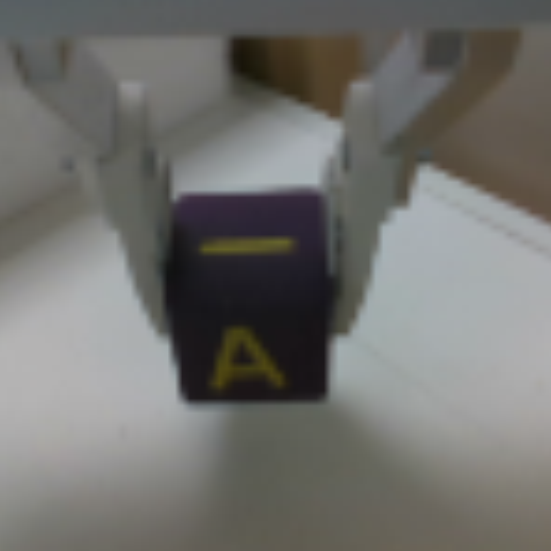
- the spot at pixel 130,450 depth value: 21.3 cm
- straight-line distance the spot at pixel 130,450 to the spot at pixel 487,443: 9.7 cm
- depth difference (the spot at pixel 443,398 farther than the spot at pixel 294,212): 3.6 cm
- the spot at pixel 472,517 observed depth: 19.9 cm
- the spot at pixel 256,316 depth from viewpoint: 17.6 cm
